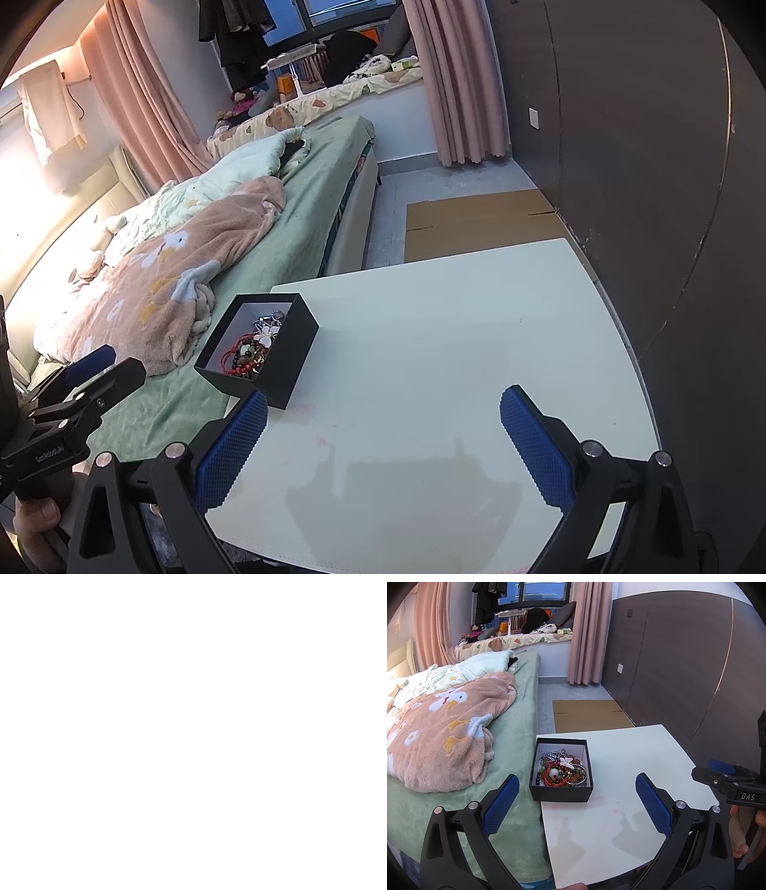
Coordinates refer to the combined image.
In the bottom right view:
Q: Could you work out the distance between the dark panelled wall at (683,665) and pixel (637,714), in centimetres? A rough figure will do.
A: 61cm
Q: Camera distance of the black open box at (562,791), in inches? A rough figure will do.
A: 9in
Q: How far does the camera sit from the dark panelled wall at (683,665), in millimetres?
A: 637mm
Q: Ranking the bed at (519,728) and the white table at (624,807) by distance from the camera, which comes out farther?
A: the bed
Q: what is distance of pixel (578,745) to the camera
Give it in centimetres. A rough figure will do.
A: 32cm
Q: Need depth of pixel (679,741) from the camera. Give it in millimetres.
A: 759mm
